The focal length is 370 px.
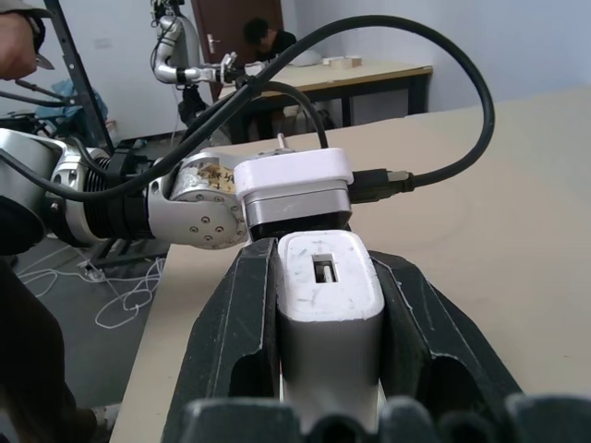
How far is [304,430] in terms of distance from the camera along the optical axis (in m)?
0.082

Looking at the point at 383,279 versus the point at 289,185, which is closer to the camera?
the point at 383,279

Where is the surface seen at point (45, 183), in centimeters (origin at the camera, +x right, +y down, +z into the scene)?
(-13.2, -2.0, 19.5)

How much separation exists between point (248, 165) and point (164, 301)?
0.663ft

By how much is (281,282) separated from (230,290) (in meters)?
0.012

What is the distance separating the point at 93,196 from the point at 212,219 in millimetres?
75

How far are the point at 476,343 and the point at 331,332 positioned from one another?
25 mm

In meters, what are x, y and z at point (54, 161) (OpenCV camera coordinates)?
(-0.158, -0.039, 0.242)

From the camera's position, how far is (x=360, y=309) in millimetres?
71

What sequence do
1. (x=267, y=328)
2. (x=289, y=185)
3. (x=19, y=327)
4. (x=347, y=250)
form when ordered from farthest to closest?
(x=19, y=327), (x=289, y=185), (x=347, y=250), (x=267, y=328)

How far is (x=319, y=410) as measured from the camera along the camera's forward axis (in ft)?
0.262

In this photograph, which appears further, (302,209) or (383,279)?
(302,209)

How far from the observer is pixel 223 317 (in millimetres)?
64

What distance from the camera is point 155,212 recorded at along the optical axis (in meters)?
0.232

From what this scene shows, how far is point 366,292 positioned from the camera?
0.075m

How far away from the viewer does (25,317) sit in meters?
0.703

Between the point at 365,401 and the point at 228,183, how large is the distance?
180 millimetres

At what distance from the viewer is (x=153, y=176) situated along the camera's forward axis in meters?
0.159

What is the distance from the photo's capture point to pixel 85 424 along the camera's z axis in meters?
0.889

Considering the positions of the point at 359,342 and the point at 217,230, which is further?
the point at 217,230

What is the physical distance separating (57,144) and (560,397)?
28.8 cm

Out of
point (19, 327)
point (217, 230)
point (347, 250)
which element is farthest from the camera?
point (19, 327)

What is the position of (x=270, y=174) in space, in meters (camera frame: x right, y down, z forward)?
(-0.007, -0.016, 0.130)
